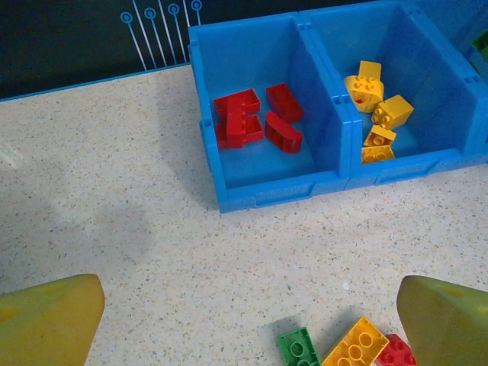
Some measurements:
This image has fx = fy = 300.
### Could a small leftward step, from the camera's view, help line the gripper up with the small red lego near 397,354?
no

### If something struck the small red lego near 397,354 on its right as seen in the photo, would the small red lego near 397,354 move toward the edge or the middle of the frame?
the middle

